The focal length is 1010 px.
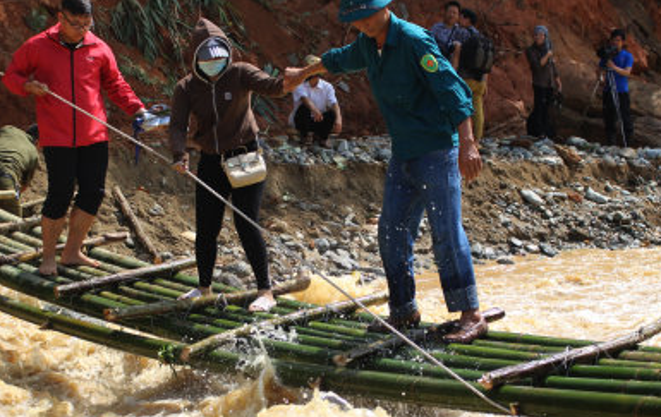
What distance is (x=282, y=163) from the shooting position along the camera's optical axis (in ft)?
32.0

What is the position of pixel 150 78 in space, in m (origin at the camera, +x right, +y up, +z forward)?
(-1.92, 1.38, 10.76)

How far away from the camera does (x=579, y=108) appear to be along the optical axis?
12890 millimetres

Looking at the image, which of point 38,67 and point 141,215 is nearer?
point 38,67

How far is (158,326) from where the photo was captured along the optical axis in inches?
205

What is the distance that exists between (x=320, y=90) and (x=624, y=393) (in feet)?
21.3

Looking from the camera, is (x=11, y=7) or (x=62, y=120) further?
(x=11, y=7)

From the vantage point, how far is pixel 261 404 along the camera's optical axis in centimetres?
475

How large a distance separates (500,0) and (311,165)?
5654 mm

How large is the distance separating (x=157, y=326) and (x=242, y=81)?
134 centimetres

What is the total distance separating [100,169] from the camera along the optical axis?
18.2 feet

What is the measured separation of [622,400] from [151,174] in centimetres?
614

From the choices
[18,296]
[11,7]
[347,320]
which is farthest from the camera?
[11,7]

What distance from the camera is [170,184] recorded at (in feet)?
30.3

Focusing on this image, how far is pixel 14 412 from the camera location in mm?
5227

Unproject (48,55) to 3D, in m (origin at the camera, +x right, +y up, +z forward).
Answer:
(-1.47, 0.80, 5.29)

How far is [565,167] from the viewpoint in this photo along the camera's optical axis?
11.2 metres

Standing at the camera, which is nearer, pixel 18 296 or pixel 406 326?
pixel 406 326

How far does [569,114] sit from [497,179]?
279cm

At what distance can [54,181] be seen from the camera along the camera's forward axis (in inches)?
215

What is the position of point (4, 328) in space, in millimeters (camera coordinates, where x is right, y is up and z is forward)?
(-2127, -783, 6515)

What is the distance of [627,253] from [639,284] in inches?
54.0

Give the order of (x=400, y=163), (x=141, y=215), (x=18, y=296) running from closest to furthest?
(x=400, y=163), (x=18, y=296), (x=141, y=215)
